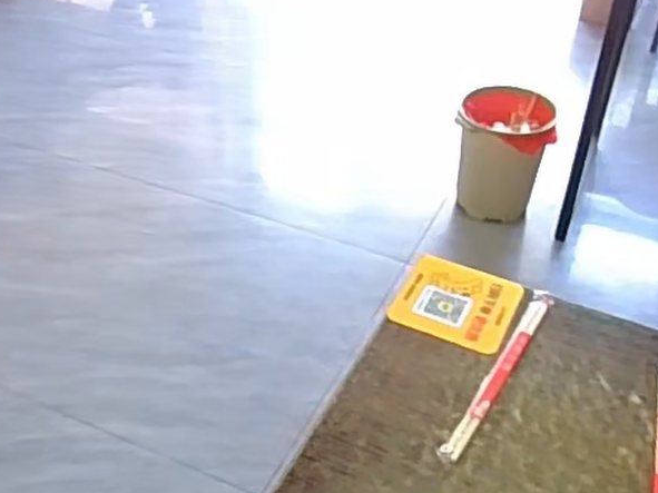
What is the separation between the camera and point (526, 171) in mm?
2101

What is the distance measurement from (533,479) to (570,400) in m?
0.089

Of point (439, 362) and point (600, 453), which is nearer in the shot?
point (600, 453)

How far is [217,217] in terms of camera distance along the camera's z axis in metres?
2.285

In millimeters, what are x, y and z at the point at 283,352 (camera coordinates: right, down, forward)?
(-103, 238, 1788)

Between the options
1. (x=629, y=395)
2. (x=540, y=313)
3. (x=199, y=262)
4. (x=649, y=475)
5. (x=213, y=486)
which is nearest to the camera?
(x=649, y=475)

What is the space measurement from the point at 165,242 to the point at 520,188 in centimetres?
97.2

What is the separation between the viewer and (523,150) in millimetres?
2070

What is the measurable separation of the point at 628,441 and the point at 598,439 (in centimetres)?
2.2

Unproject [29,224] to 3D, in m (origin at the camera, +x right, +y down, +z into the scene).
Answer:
(-0.831, -0.062, 2.207)

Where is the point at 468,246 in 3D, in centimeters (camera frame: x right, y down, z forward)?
(38.6, 0.0, 220.1)

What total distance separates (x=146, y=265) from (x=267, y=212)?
1.361ft

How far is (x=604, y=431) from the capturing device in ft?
1.983

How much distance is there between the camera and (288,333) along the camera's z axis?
6.075 feet

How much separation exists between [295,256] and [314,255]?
52 mm

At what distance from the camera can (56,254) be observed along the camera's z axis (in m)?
2.080

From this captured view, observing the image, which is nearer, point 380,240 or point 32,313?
point 32,313

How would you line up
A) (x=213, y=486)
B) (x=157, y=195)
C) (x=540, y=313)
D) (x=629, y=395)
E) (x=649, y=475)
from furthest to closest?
(x=157, y=195), (x=213, y=486), (x=540, y=313), (x=629, y=395), (x=649, y=475)

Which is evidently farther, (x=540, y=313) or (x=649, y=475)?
(x=540, y=313)

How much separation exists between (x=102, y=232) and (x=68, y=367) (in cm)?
59.3

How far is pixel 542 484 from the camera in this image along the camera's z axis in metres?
0.563

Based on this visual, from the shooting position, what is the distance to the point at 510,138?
6.755 feet

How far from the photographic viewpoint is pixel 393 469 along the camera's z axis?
567 millimetres
